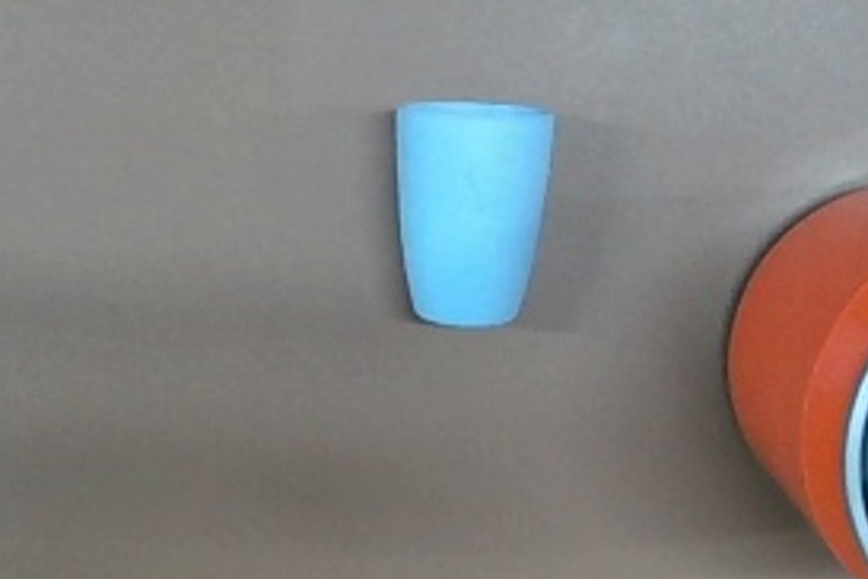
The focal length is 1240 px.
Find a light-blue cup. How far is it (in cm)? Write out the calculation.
Position in the image: (472, 157)
Edge pixels: (475, 103), (475, 326)
Apparent span = 326 - 103 = 223 px
Real span ≈ 11.0 cm
Distance = focal length * real span / apparent span = 1240 * 11.0 / 223 = 61.2 cm
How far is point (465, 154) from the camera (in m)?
0.587
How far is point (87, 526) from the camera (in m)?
0.693
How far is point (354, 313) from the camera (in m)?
0.667
